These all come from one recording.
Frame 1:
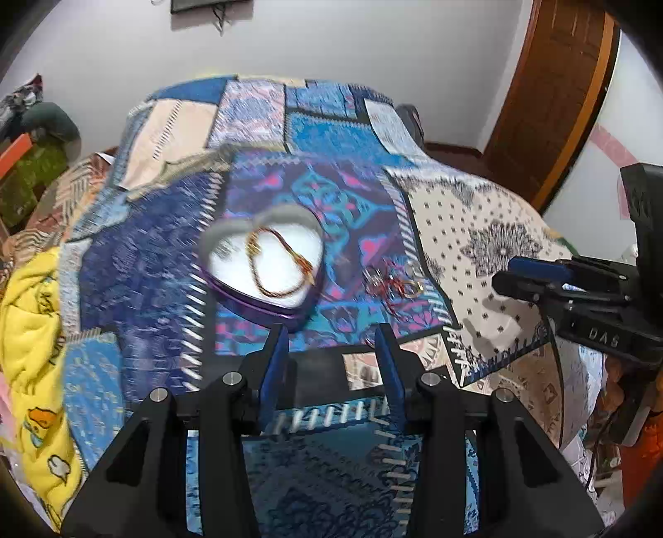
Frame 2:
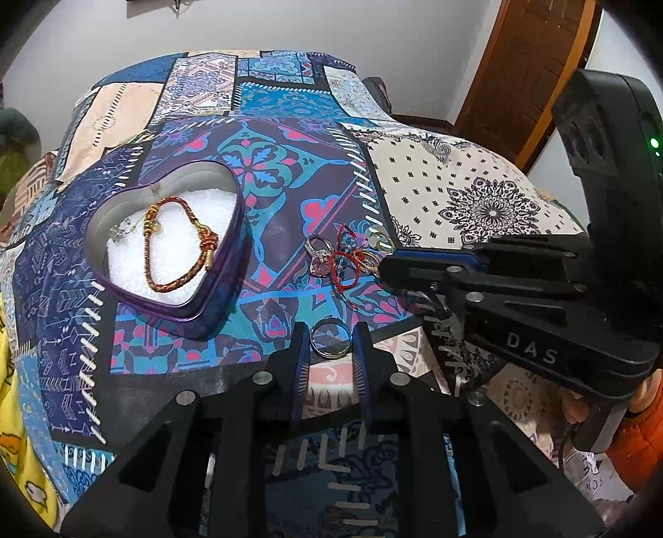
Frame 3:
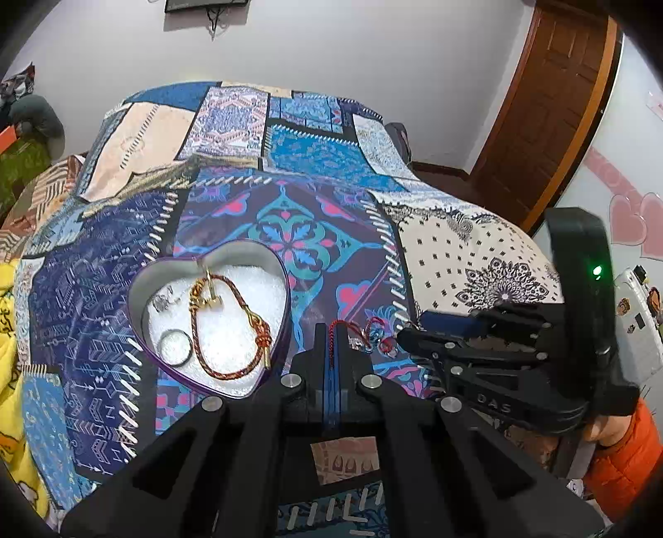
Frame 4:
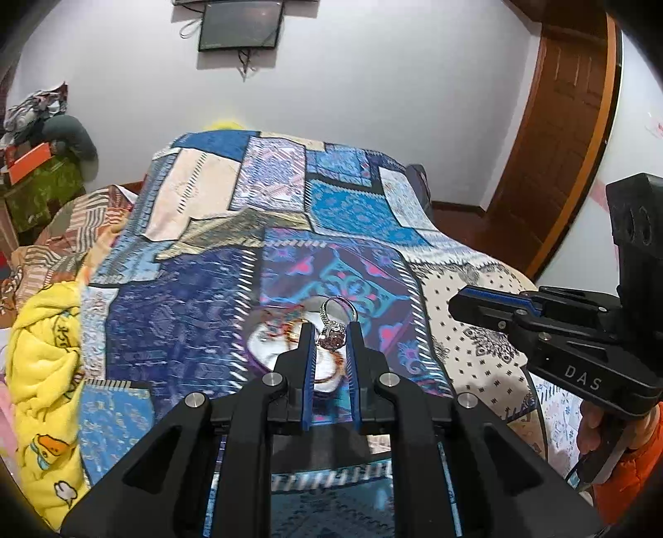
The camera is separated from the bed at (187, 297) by two hundred forty-four millimetres.
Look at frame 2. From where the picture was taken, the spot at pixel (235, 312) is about one hundred twenty-three millimetres away.
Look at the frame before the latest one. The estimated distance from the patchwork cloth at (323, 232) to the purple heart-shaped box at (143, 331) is one hundred fifty-six millimetres.
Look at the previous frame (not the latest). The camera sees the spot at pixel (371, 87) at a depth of one thousand two hundred eighteen millimetres.
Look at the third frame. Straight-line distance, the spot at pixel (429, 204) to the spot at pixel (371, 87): one thousand three hundred thirty millimetres.
